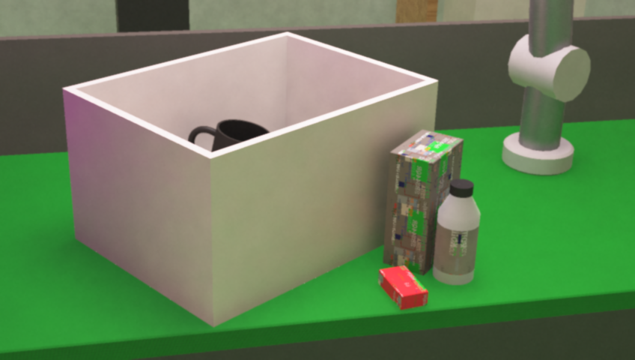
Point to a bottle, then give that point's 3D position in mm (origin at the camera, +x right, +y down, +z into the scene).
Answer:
[457,235], at (177, 70, 1254)

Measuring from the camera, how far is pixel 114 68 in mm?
1740

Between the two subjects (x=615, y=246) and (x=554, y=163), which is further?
(x=554, y=163)

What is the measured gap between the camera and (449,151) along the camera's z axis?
127.4 cm

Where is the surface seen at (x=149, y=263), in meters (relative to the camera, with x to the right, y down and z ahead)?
(-0.212, 0.105, 1.245)

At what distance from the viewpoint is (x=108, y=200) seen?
1.273 m

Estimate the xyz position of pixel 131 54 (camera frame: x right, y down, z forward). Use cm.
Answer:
(-32.7, -22.1, 173.6)

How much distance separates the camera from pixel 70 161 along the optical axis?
131.7cm

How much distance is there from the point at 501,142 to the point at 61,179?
2.464 ft

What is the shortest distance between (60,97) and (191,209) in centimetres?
69.6

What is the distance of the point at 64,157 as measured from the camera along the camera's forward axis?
5.316ft

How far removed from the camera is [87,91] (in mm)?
1294

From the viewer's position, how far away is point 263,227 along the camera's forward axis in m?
1.186

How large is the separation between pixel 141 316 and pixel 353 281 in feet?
0.905

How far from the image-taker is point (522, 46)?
1.579m

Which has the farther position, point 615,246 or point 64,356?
point 615,246

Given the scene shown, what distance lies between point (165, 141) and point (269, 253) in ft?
0.624

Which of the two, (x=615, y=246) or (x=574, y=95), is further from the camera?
(x=574, y=95)
